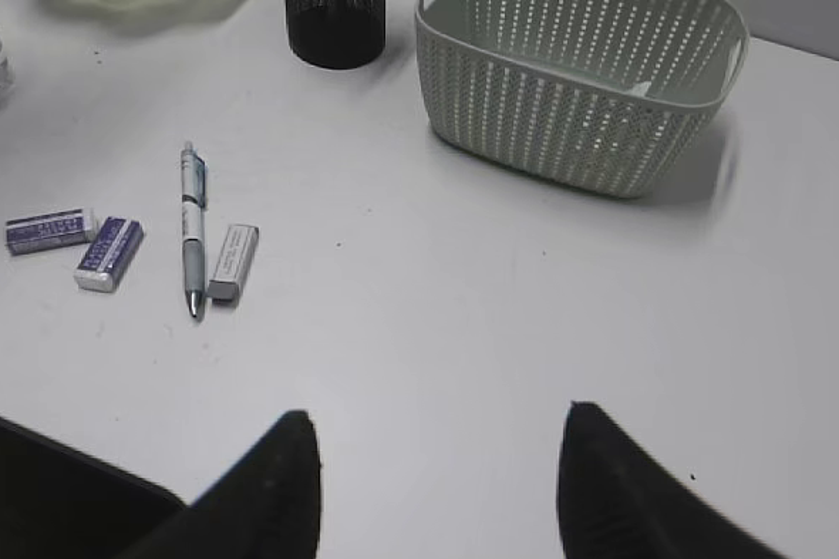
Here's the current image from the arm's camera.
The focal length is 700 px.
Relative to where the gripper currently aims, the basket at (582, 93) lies 0.087 m to the right and 0.022 m up.
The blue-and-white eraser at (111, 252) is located 0.344 m from the end effector's fingertips.
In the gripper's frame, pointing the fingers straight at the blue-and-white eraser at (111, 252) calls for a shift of 0.184 m to the left and 0.060 m down.
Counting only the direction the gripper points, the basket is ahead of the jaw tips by 0.324 m.
